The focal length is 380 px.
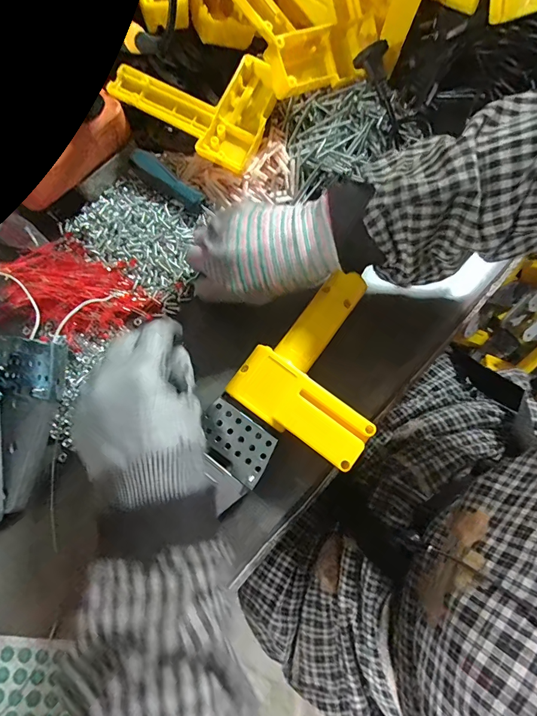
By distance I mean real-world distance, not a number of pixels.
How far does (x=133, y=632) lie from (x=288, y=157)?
0.411 metres

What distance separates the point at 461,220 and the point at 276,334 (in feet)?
1.072

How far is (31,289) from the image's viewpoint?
0.333m

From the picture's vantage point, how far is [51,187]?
0.360 metres

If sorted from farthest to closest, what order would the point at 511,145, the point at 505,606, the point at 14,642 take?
the point at 14,642
the point at 511,145
the point at 505,606

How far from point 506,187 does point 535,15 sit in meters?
0.272

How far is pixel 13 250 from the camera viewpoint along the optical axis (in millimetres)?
363

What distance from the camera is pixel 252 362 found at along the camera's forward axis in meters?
0.298

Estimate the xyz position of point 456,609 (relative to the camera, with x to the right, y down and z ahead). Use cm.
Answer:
(10.0, 13.5, 20.3)

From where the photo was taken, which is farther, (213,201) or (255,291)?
(213,201)

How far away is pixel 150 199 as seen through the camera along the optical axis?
380mm

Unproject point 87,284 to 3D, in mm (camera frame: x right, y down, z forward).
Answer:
(-162, -66, 339)

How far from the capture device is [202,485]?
0.742ft

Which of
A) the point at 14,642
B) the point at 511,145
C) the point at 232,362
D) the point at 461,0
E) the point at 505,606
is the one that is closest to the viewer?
the point at 505,606

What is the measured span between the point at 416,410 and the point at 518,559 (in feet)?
0.951

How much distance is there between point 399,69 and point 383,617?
56.7cm

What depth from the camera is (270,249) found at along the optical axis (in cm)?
28.7

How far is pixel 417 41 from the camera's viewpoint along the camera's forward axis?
40.4cm

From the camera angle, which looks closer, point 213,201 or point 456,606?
point 456,606

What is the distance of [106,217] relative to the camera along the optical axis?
1.210ft

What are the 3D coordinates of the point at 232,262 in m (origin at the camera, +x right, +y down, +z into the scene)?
(-0.026, -0.071, 0.281)

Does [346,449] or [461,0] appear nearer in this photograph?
[346,449]

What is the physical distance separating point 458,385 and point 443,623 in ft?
1.160
